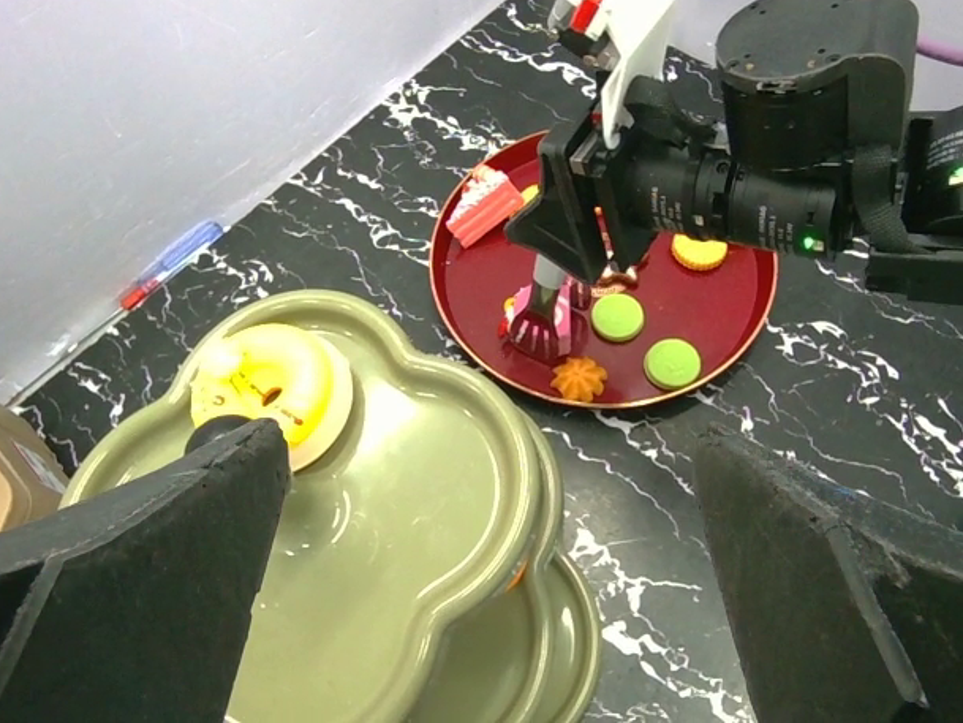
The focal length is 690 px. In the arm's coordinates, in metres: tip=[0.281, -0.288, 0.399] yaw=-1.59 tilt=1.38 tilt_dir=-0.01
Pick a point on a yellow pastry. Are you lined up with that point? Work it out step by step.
Yellow pastry: at (271, 374)
Where the gripper would land if lowered vertically: (511, 558)
Gap right in the picture ≈ -0.100 m
Gap up in the picture ≈ 0.074 m
Picture right, in the arm's axes = (cos(yaw), sin(yaw)) = (cos(-1.59), sin(-1.59)) = (-0.019, -1.000)
Picture up, in the arm's axes = (-sin(yaw), cos(yaw)) = (1.000, -0.019)
Move = gap right × picture right + gap up × picture up = -0.100 × (-0.019, -1.000) + 0.074 × (1.000, -0.019) = (0.076, 0.099) m
New position = tip + move = (0.281, -0.288) + (0.076, 0.099) = (0.357, -0.189) m
Distance to move = √(0.076² + 0.099²) = 0.125 m
Lined up (within 0.02 m)? 0.125 ≥ 0.02, so no
